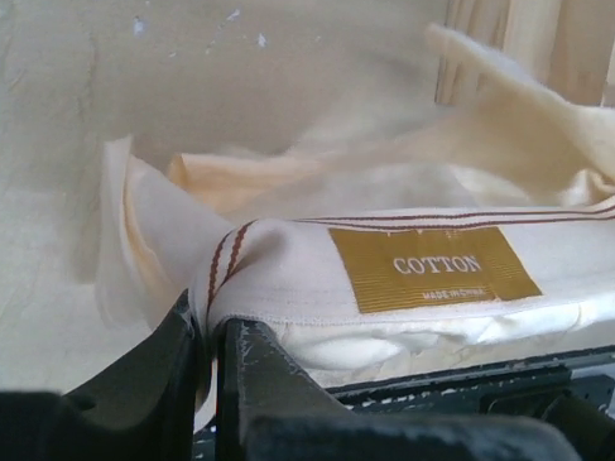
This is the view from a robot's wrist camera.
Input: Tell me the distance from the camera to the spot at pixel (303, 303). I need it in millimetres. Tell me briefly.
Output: About 121 mm from the camera.
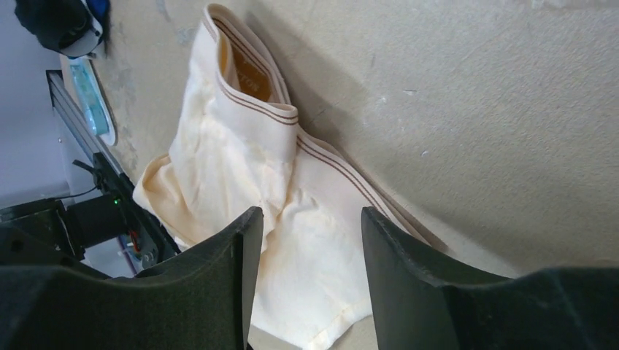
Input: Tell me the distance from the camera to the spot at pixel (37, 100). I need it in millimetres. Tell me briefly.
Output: About 554 mm from the camera.
